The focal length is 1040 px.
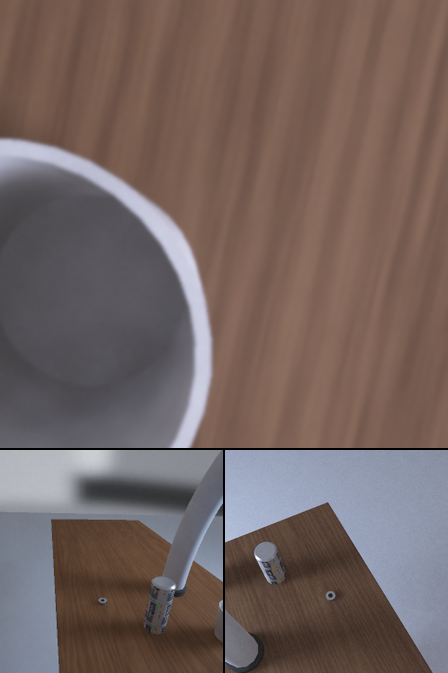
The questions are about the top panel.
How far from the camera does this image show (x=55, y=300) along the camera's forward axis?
28.2cm

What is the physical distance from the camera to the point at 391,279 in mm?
277

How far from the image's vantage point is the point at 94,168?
0.199m

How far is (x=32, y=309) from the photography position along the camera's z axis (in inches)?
11.13

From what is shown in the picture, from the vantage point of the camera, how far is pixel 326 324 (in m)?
0.280

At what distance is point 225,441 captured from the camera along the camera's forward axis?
0.935 feet

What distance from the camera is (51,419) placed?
0.262 metres
